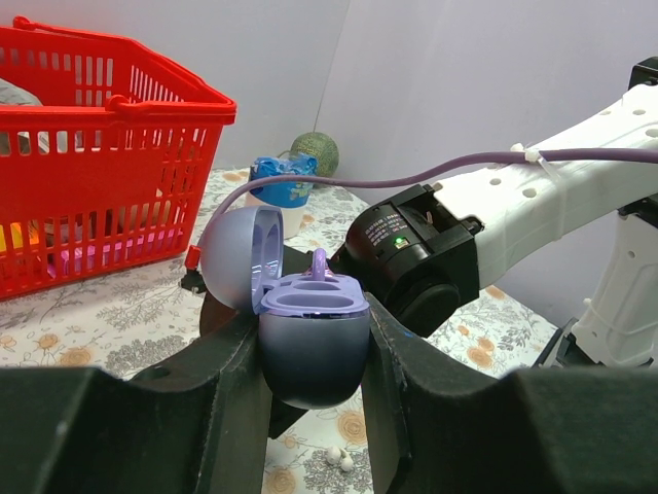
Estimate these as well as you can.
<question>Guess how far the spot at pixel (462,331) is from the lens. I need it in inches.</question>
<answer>25.6 in</answer>
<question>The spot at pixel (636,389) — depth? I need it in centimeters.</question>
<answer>3.3 cm</answer>
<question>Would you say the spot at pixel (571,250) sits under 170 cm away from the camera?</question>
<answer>yes</answer>
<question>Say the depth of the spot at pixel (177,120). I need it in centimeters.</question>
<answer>44.4 cm</answer>
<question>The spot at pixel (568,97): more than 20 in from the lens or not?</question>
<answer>yes</answer>
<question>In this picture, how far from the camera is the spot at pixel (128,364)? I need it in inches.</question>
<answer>17.1 in</answer>
